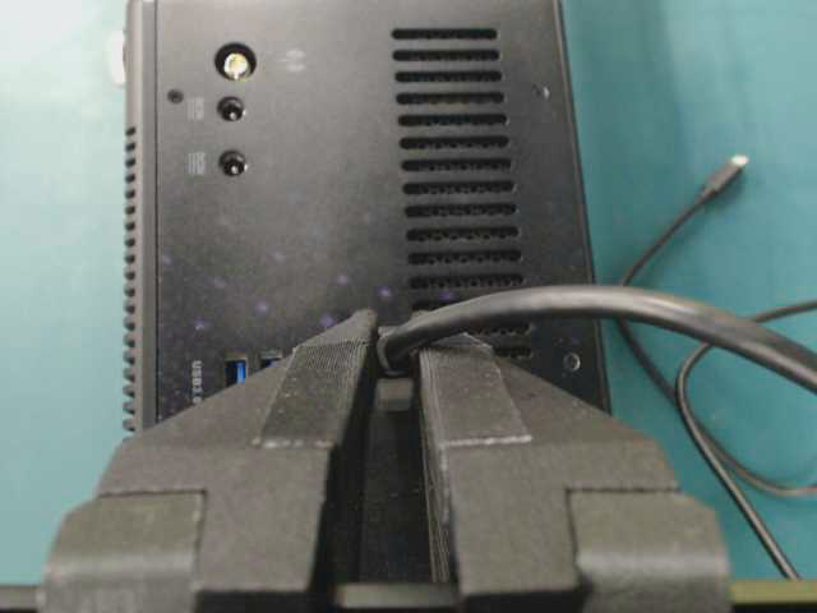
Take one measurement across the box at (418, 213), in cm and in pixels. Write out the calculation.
Actual size ≈ 12.0 cm
Edges: (127, 213), (585, 213)
Size in pixels = 585 - 127 = 458 px
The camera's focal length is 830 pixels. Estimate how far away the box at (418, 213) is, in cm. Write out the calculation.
Depth = focal length · actual size / size in pixels = 830 · 12.0 / 458 = 21.7 cm
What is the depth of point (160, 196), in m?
0.209
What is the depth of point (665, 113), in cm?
43.7
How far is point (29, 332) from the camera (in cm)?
37.3
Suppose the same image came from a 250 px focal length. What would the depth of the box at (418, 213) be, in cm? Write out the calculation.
Depth = focal length · actual size / size in pixels = 250 · 12.0 / 458 = 6.6 cm
